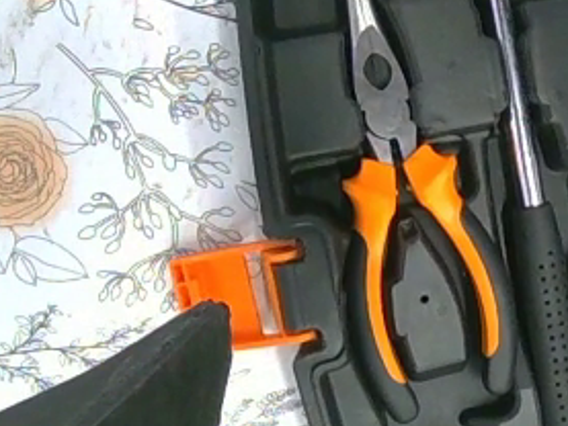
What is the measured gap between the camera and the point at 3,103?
0.287m

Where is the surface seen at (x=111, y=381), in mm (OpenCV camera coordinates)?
(-22, 22, 108)

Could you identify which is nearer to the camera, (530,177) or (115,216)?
(530,177)

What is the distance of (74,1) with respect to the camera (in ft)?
0.933

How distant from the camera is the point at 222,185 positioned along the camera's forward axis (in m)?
0.291

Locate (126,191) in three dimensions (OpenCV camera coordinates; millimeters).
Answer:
(-53, -7, 290)

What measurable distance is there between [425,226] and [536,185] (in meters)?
0.042

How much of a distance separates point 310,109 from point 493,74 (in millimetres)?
63

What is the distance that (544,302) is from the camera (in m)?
0.273

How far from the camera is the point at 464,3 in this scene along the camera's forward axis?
0.855ft

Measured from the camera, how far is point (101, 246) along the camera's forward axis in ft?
0.956

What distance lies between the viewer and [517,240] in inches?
10.81

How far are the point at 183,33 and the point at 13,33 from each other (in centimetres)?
5.5

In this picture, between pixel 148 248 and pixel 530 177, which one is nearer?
pixel 530 177

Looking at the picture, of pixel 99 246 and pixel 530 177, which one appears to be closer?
pixel 530 177

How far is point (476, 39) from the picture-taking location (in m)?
0.262

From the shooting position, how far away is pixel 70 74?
286 mm

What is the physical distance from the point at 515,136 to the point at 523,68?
0.077ft

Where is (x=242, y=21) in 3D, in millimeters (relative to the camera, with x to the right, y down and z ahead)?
(-12, -60, 257)

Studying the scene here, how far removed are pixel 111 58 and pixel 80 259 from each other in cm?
7.0

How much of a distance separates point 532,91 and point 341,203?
76 millimetres
